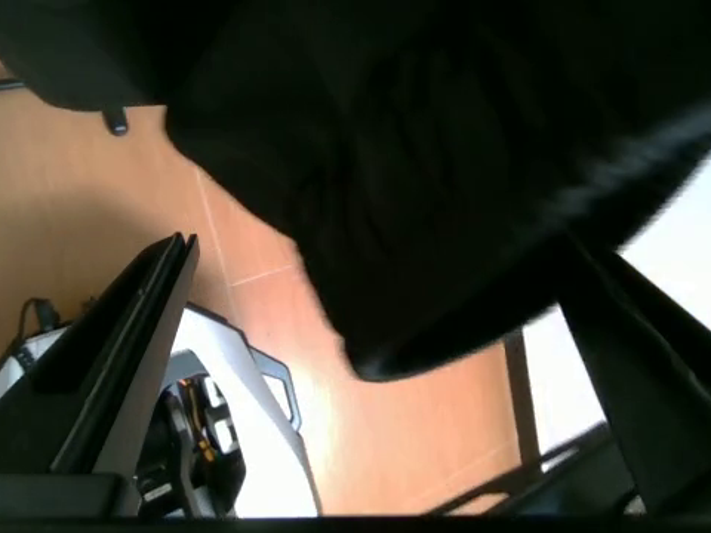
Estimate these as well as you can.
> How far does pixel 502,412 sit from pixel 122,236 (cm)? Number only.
129.1
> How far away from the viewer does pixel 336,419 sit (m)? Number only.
1.302
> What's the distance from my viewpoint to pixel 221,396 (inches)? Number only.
37.3
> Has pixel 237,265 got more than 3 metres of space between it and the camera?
No
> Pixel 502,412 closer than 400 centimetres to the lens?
Yes
